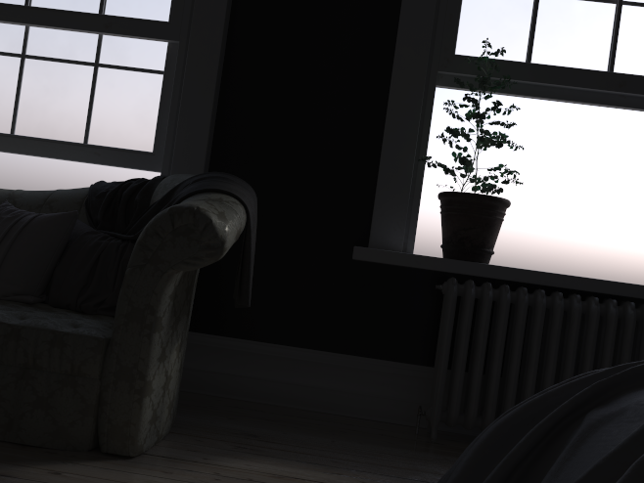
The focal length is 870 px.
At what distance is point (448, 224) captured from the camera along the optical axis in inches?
177

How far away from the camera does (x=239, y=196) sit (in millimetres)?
3471

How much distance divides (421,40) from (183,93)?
4.28 ft

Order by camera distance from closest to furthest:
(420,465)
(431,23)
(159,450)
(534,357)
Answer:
(159,450)
(420,465)
(534,357)
(431,23)

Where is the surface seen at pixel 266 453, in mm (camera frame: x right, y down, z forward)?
(-226, 863, 3520)

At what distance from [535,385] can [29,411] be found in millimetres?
2596

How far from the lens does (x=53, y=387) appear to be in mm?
3113

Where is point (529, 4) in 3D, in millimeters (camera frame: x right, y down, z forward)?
(1102, -1260, 4683)

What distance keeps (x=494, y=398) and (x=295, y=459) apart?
4.18ft

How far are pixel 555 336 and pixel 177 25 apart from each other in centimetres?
258

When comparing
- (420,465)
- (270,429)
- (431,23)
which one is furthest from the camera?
(431,23)

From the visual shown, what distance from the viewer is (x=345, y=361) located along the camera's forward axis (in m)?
4.72

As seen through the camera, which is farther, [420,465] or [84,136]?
[84,136]

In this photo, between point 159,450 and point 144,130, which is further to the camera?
point 144,130

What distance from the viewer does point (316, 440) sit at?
3.93 meters

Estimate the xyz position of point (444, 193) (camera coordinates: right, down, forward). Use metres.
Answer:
(0.63, -0.25, 4.50)

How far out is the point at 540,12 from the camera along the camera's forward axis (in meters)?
4.68

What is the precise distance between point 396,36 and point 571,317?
1764mm

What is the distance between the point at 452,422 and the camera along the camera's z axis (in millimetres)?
4348

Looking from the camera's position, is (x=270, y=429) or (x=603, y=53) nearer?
(x=270, y=429)

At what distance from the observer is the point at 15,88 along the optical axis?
15.9 ft

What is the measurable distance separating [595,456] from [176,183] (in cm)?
257

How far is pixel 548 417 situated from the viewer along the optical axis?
199 cm
